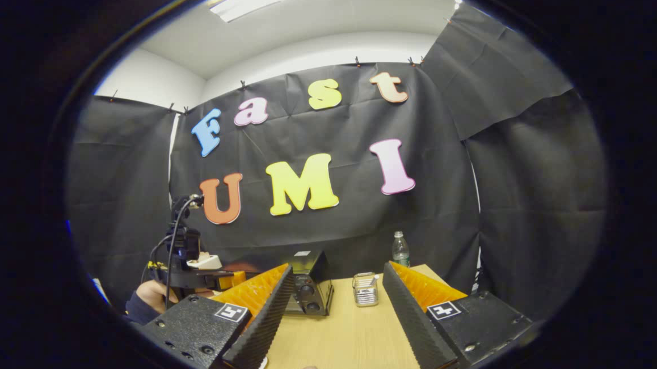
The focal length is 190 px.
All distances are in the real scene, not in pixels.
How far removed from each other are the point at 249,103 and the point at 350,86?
655 millimetres

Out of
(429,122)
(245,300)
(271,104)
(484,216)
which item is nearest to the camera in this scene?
(245,300)

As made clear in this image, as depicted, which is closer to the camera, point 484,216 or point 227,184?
point 484,216

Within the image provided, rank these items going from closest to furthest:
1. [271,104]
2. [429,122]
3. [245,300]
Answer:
[245,300] → [429,122] → [271,104]

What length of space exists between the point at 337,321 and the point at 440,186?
2.563ft

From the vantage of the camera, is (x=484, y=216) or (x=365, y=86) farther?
(x=365, y=86)

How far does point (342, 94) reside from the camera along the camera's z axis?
95.5 centimetres

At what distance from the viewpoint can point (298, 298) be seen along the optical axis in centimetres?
40.1

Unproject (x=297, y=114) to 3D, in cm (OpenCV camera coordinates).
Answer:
(-18.3, -46.2, 97.0)

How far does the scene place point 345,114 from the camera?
93.2 cm

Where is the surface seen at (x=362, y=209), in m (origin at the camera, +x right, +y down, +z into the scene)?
(0.157, 0.129, 0.814)

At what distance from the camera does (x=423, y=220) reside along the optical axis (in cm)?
75.4

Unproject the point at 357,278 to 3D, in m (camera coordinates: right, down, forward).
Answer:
(0.092, 0.343, 0.508)

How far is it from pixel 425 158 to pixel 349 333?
879 millimetres

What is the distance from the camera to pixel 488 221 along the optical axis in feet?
1.970

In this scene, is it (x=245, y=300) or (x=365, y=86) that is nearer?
(x=245, y=300)

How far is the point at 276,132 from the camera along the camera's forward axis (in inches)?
37.91

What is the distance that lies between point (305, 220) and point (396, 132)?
26.78 inches

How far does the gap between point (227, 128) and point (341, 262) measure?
3.596 ft

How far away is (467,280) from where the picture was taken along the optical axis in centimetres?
64.6

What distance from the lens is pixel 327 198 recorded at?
85.6cm

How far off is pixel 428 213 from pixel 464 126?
1.816 feet

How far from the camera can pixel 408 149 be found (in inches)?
32.65
